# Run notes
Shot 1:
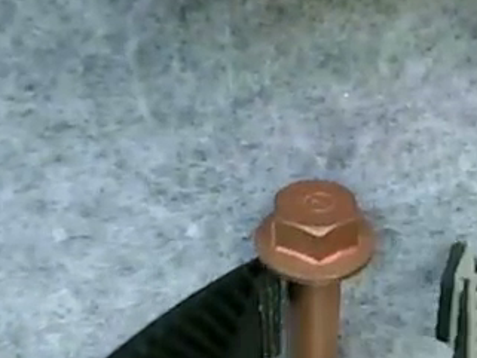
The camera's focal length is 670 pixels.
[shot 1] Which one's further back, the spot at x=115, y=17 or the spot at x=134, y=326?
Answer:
The spot at x=134, y=326.
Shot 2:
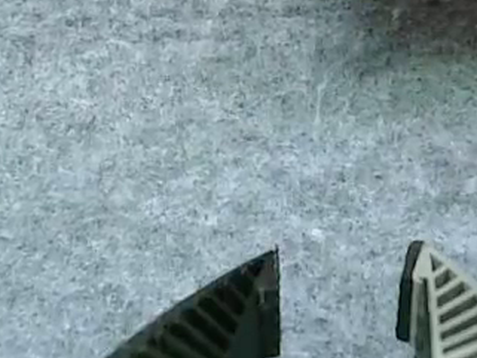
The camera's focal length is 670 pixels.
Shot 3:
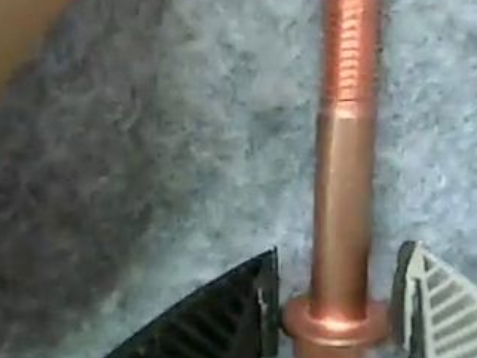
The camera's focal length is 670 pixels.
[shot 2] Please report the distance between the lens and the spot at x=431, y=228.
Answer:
14.3 centimeters.
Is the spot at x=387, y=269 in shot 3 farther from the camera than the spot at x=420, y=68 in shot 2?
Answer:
No.
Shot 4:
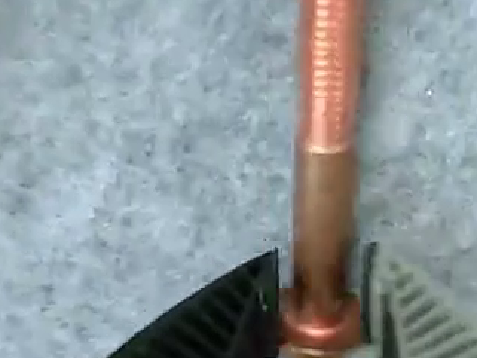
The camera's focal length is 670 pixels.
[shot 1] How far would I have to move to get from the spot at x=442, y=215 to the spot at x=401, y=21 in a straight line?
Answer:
3.5 centimeters.
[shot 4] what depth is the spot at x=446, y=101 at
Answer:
10.5 centimeters.
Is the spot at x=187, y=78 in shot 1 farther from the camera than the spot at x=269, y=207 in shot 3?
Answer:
No.
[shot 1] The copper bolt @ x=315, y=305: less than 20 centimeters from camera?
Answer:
Yes.
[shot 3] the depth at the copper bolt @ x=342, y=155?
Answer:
11.3 centimeters.
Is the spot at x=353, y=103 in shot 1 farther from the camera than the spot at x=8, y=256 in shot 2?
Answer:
No.
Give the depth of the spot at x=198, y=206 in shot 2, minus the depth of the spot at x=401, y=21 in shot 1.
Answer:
5.8 centimeters.
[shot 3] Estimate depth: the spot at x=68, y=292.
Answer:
13.9 centimeters.
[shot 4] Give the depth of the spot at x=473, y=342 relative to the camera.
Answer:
9.7 centimeters.
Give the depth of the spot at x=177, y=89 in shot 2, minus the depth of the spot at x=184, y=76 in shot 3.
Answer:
3.7 centimeters.
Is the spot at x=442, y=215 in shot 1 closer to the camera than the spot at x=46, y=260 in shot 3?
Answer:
Yes.
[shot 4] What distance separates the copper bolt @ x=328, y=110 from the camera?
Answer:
10.3 centimeters.
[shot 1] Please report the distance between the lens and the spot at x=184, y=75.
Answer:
10.2 centimeters.
